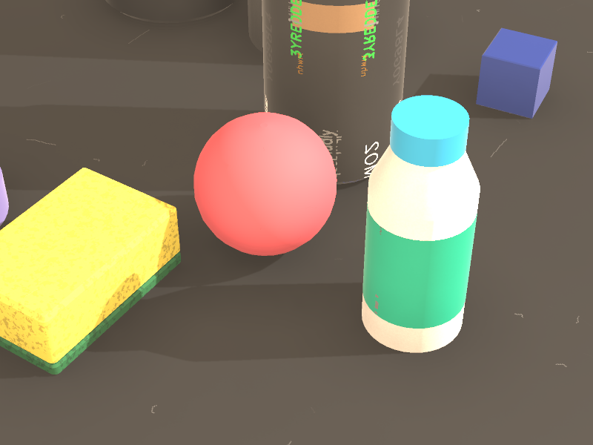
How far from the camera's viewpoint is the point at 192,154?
590 mm

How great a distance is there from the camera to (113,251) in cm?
47.9

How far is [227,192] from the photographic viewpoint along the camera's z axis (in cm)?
48.7

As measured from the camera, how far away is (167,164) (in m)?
0.583

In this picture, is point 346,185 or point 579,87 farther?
point 579,87

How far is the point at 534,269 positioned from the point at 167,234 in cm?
17.2

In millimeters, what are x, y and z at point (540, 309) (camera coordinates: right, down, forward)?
(110, 39, 500)

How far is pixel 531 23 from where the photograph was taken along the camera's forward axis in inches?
27.35

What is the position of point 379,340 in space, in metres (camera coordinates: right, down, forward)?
(0.036, 0.052, 0.483)

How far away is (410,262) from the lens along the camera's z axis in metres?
0.446

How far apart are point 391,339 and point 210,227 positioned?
98 millimetres

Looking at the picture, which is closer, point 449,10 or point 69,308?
point 69,308

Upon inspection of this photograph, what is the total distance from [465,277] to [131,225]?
0.488ft

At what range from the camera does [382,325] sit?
47.6cm

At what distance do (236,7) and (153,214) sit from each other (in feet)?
0.833

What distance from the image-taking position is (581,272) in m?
0.518

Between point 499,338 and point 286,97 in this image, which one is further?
point 286,97
